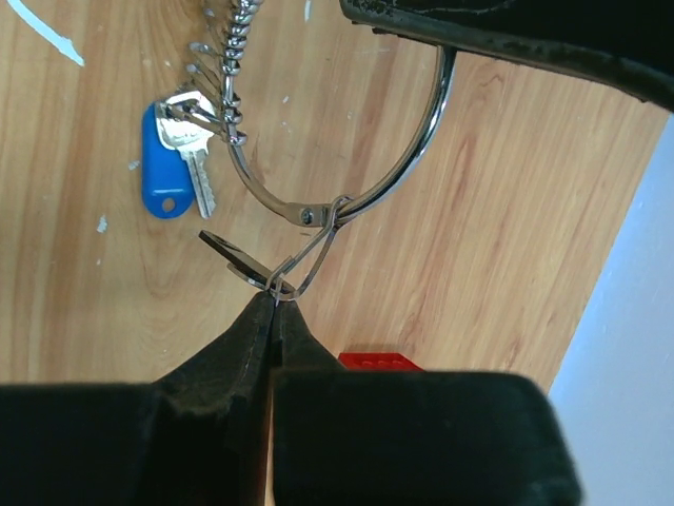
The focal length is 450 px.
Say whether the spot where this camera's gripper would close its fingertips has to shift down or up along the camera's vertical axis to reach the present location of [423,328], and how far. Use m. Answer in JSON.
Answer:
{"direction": "down", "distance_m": 0.040}

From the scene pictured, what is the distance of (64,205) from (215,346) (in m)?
0.101

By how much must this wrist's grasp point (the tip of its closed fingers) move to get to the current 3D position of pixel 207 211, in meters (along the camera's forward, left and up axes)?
(0.046, 0.036, 0.035)

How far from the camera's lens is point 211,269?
8.20 inches

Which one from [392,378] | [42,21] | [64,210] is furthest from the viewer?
[64,210]

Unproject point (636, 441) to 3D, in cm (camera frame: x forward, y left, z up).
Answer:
(55.9, -34.6, -21.9)

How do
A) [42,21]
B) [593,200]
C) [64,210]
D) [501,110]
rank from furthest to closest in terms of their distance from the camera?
[593,200], [501,110], [64,210], [42,21]

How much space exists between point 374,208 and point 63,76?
6.76 inches

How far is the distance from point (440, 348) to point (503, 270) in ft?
0.291

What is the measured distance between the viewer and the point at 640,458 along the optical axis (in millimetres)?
557

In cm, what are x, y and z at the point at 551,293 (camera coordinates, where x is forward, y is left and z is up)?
(49.0, -22.0, -4.2)

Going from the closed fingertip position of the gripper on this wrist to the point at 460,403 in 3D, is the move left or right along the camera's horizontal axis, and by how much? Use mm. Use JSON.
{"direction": "right", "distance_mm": 30}

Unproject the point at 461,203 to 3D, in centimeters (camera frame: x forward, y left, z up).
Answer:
(32.5, -8.6, 3.4)

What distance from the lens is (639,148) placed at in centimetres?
50.2

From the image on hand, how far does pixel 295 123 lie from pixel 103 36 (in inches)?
3.51

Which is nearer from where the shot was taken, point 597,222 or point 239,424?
point 239,424

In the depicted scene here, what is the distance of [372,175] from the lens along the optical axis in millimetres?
257

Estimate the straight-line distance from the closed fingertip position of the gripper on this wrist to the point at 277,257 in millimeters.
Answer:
86

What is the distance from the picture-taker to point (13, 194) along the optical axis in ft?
0.474

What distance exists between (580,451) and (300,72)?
610mm

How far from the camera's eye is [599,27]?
0.232ft

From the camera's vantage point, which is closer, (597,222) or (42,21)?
(42,21)

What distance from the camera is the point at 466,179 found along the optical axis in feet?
1.044

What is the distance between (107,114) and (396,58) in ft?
0.489

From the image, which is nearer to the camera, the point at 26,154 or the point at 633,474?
the point at 26,154

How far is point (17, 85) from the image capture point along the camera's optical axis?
0.444 feet

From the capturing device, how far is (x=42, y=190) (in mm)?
150
